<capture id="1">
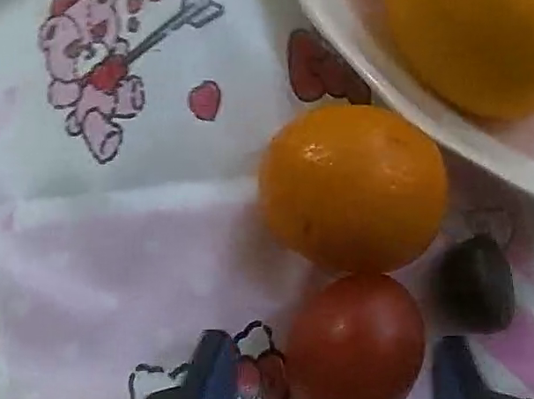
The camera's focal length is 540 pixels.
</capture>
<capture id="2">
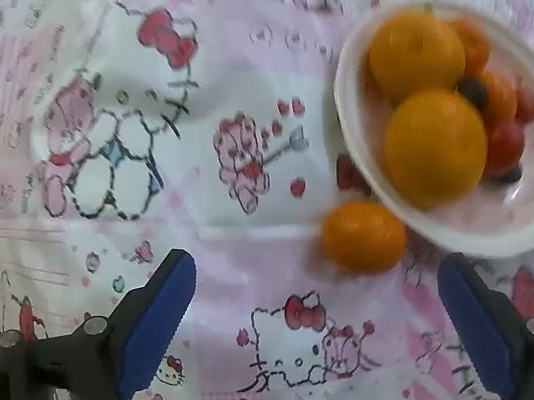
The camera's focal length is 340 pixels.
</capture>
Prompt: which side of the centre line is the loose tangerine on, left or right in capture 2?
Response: Right

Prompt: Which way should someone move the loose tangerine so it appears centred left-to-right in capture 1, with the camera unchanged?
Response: Left

